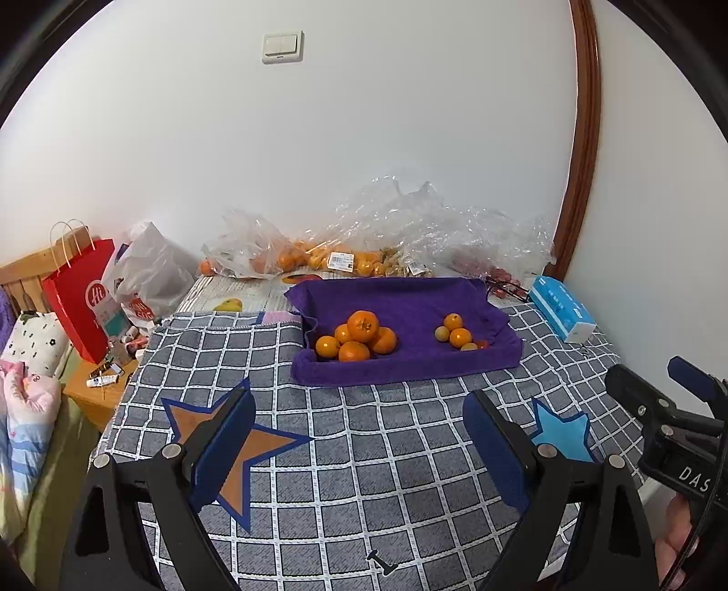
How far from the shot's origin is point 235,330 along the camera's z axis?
41.9 centimetres

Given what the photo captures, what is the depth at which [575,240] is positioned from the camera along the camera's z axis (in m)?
0.618

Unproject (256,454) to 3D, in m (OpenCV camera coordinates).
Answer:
(-0.109, 0.147, 0.257)

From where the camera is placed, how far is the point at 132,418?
0.253 metres

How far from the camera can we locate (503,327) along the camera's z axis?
42.6 centimetres

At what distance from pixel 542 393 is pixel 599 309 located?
1.472ft

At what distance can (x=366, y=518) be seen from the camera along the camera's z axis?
21.4 cm

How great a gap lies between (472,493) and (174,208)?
2.658 ft

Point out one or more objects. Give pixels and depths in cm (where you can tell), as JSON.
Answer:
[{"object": "purple towel tray", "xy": [401, 296], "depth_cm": 52.5}, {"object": "red paper bag", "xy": [80, 296]}, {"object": "blue tissue pack", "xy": [562, 314], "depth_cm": 44.4}]

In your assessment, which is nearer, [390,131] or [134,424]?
[134,424]

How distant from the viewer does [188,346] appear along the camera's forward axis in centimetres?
37.3

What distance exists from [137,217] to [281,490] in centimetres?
75.4

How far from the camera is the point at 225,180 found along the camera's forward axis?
0.539 metres

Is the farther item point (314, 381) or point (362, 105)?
point (362, 105)

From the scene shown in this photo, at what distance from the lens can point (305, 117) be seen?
0.481m

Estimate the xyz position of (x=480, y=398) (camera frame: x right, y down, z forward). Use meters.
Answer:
(0.048, 0.032, 0.100)

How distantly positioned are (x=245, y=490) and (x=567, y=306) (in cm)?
59.6

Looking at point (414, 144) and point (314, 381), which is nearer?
point (314, 381)
